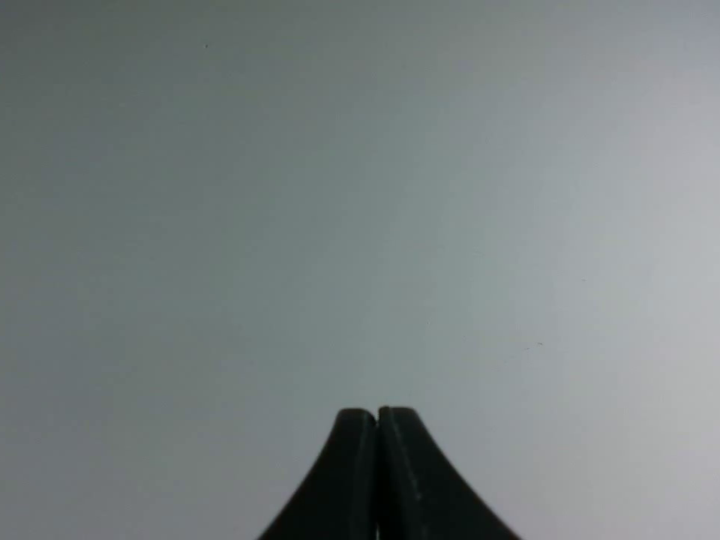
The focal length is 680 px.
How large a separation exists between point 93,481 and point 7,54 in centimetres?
22.5

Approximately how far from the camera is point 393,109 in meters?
0.37

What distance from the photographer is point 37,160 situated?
348mm

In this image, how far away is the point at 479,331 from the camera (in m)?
0.35

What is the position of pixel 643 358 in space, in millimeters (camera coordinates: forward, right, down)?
(351, 145, 45)

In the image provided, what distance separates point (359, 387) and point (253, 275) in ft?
0.25

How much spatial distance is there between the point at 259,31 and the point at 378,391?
204 mm

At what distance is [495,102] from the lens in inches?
14.74

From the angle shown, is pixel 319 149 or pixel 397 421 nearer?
pixel 397 421

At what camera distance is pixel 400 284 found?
34.9 cm

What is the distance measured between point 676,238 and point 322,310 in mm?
192

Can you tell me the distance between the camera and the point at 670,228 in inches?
14.40

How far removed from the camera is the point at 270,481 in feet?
1.06

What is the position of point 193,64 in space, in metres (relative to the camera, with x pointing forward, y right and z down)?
(0.366, -0.089, -0.110)

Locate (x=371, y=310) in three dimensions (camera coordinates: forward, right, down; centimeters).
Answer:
(34.5, 0.6, 2.1)

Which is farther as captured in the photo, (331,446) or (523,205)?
(523,205)

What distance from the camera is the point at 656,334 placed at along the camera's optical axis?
354mm

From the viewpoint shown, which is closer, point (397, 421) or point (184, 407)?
point (397, 421)

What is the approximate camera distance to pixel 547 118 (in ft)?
1.23

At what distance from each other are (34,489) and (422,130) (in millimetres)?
261

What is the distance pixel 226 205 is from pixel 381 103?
0.10 metres
